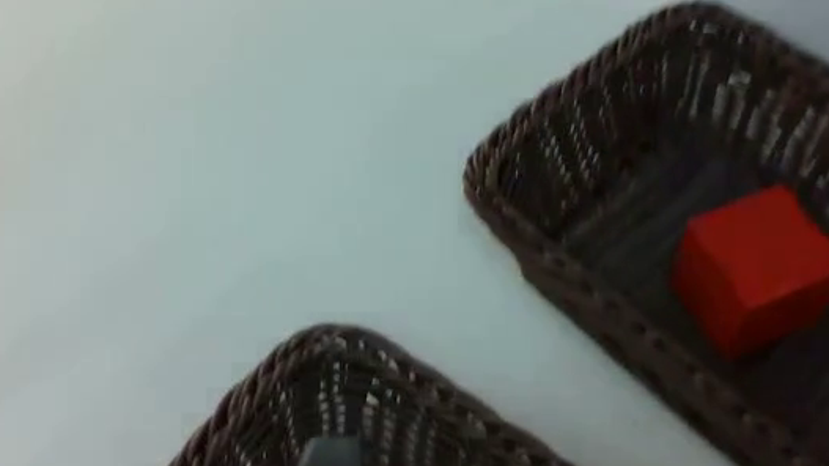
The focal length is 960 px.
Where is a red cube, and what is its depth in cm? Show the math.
Location: (758, 266)
Opposite edges: (685, 304), (825, 233)
Size in the image = sqrt((825 - 685)**2 + (304 - 233)**2) = 157 px
Actual size ~ 6.9 cm
Distance = focal length * actual size / size in the image = 960 * 6.9 / 157 = 42.2 cm
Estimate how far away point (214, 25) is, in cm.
61.8
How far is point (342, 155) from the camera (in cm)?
55.4
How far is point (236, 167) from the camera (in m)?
0.552
